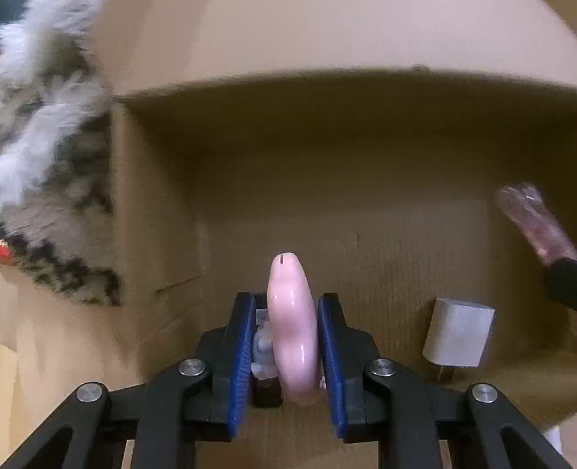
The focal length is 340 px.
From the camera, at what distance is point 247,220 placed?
8.74 inches

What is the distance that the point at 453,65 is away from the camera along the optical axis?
0.121 meters

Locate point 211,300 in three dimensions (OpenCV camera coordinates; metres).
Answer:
(-0.051, 0.045, 0.221)

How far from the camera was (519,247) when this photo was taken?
22.2cm

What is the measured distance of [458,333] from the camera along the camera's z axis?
19.7 centimetres

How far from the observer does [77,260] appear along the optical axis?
0.637 ft

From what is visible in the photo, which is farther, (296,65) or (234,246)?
(234,246)

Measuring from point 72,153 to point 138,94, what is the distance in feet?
0.285

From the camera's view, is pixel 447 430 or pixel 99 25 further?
pixel 99 25

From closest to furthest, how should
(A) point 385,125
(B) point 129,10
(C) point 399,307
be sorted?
(B) point 129,10 → (A) point 385,125 → (C) point 399,307

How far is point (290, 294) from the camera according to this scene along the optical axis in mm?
97

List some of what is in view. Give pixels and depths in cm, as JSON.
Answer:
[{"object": "open cardboard box", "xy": [157, 235], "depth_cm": 15.4}, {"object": "pink charm", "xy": [290, 324], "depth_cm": 9.4}, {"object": "white charger", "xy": [459, 332], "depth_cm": 19.7}]

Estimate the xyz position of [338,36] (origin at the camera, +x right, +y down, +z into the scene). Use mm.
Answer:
(22, -84, 127)

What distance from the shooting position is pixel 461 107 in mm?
155

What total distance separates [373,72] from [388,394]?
0.368 feet

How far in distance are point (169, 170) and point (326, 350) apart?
0.131 m

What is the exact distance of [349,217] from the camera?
22.2cm

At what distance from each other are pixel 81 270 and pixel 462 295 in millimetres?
279
